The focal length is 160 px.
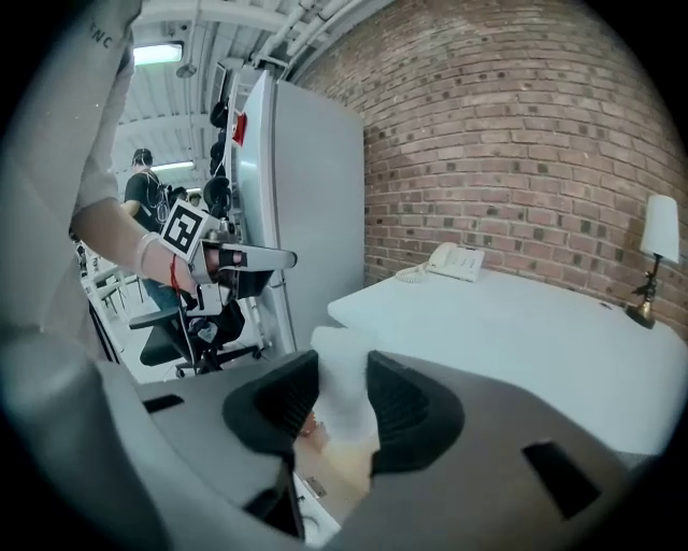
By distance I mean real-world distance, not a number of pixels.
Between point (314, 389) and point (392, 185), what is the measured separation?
0.867 m

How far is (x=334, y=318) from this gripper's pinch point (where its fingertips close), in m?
0.198

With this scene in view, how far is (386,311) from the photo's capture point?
0.307 m

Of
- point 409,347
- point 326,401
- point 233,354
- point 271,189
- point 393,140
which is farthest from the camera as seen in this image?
point 233,354

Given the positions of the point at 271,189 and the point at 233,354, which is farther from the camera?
the point at 233,354

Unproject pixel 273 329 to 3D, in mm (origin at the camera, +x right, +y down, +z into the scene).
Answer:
(-340, 277, 733)

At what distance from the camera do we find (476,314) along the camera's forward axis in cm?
26.5

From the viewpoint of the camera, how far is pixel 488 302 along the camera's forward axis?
0.298 meters

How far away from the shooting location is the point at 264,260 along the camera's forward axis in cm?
20.7

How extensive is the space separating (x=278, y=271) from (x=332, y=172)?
47.9 cm

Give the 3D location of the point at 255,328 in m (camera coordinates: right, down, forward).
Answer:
(-0.637, 0.404, 1.060)

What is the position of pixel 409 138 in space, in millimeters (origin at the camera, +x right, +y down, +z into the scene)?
(306, -628, 599)

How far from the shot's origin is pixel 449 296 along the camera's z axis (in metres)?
0.344

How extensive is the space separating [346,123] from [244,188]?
0.572m

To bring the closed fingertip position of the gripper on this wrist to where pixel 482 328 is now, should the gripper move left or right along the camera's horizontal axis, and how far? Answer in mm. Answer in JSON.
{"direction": "right", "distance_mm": 249}

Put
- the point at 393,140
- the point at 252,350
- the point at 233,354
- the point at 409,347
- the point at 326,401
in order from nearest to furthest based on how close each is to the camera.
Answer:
the point at 326,401
the point at 409,347
the point at 393,140
the point at 233,354
the point at 252,350

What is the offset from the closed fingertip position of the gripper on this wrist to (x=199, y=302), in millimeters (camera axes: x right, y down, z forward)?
(-202, -9, 82)

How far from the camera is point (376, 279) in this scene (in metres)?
0.968

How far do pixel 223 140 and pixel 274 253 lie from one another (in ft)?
5.014

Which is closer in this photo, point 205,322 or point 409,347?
point 409,347

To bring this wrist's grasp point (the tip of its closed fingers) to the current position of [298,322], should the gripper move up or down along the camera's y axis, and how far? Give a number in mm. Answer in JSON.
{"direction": "down", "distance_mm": 166}

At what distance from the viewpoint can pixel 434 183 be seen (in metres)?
0.590

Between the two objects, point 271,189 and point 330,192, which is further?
point 330,192

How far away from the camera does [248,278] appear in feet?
0.798

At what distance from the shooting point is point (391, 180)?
735 millimetres

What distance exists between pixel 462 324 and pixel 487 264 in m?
0.459

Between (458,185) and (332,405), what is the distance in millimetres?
771
